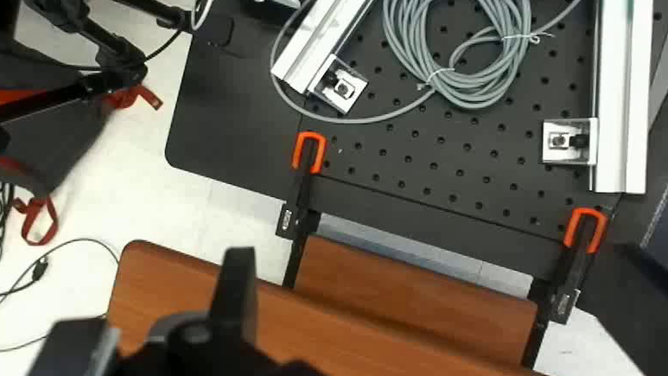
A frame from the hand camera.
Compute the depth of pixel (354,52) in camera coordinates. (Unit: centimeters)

Approx. 62.2 cm.

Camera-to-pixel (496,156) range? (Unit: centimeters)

Approx. 59.7 cm.

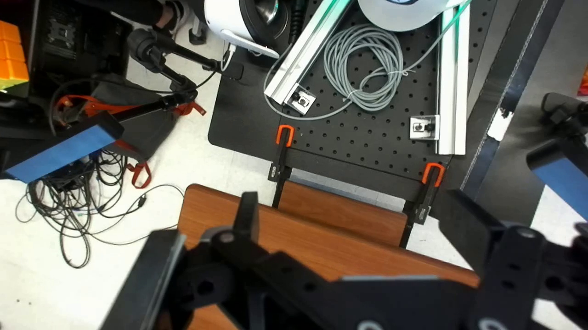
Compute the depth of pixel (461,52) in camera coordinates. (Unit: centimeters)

Approx. 53.2 cm.

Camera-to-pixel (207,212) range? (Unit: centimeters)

Approx. 65.0 cm.

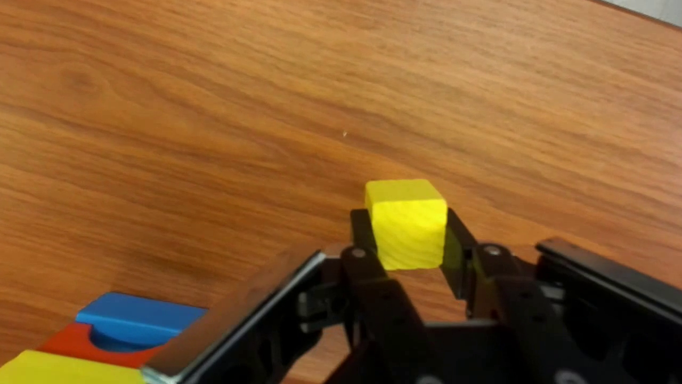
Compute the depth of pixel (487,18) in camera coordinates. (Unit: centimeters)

Approx. 20.4 cm.

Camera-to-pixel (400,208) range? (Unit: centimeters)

Approx. 15.4 cm.

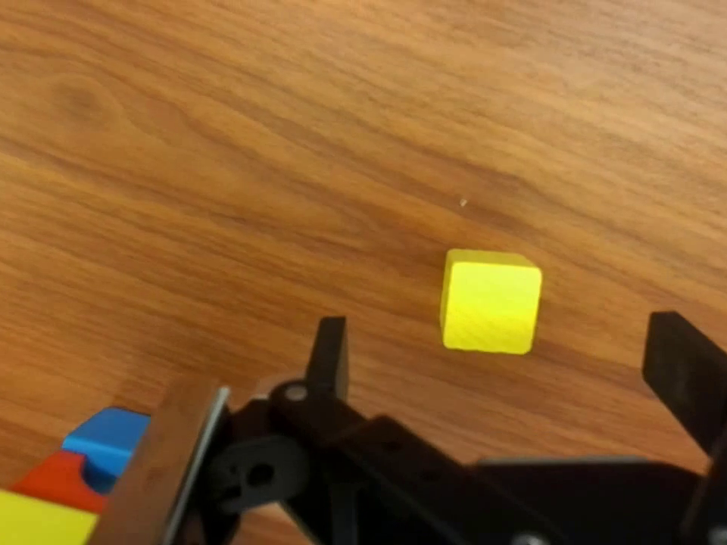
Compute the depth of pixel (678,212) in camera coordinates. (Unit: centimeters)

Approx. 19.5 cm.

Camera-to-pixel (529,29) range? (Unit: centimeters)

Approx. 18.9 cm.

